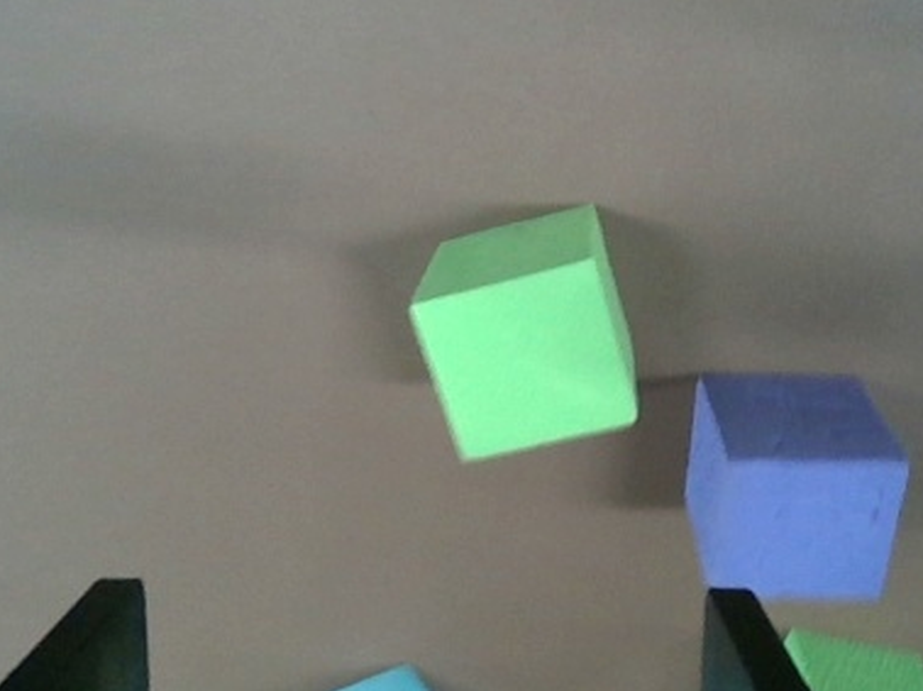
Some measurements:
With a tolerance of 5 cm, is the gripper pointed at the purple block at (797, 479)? no
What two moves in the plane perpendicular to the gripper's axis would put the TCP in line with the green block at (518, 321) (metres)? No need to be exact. 0.02 to the right / 0.04 up
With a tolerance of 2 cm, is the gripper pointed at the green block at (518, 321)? no
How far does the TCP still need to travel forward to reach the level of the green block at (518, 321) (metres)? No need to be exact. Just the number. 0.15
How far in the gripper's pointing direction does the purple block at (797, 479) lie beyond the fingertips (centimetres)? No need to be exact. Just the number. 16
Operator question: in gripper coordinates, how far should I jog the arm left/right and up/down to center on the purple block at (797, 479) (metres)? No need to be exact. 0.12 to the right / 0.02 down
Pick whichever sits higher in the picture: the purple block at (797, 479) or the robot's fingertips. the purple block at (797, 479)
